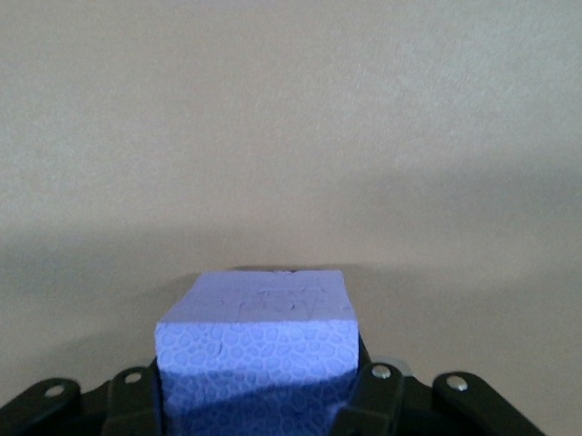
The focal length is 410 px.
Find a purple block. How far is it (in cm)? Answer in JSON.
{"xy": [258, 345], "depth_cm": 11.6}
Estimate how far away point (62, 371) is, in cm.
18.2
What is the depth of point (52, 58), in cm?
17.7
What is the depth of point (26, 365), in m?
0.18
